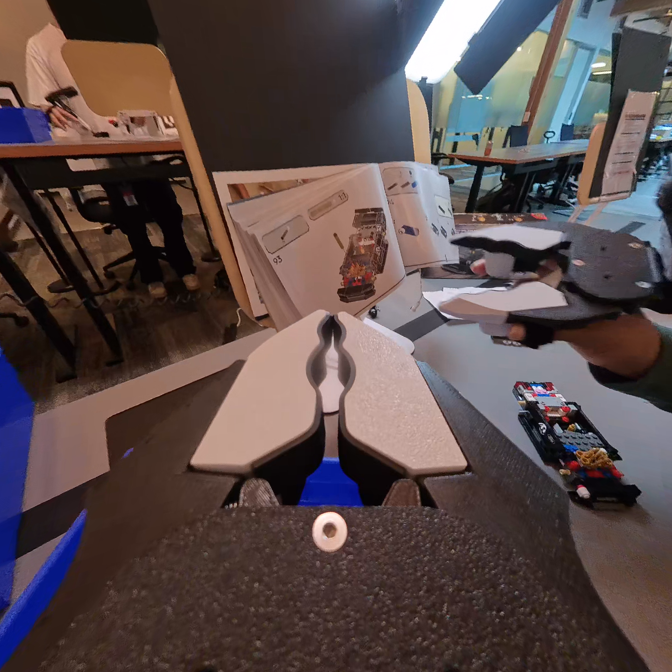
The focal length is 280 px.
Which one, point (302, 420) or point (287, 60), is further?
point (287, 60)

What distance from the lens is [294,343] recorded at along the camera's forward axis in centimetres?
10.3

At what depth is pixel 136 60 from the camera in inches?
43.50

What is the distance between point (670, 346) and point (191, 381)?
0.541 meters

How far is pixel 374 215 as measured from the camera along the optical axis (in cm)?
31.0

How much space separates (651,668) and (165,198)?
2.441 metres

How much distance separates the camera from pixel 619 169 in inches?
38.54

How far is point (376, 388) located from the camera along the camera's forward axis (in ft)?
0.277

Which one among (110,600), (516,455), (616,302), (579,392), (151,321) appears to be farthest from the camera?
(151,321)

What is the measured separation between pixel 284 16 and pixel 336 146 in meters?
0.104

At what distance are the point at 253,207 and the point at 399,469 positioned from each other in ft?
0.831

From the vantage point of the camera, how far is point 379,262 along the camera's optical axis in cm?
31.4

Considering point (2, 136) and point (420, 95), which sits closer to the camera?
point (420, 95)

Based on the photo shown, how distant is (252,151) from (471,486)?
0.945 ft

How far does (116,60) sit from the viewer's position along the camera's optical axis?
3.542 feet

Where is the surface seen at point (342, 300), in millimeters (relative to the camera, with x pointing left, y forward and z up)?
(-6, 303, 37)

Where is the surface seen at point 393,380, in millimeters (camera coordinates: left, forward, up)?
(-17, 87, -14)

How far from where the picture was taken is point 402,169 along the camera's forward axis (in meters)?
0.340

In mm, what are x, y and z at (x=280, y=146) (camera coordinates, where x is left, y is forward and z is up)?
(51, 263, 174)

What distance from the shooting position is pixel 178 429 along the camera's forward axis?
2.78 inches

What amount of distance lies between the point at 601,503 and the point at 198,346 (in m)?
1.719

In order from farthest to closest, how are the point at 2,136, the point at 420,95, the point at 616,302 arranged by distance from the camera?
the point at 2,136, the point at 420,95, the point at 616,302
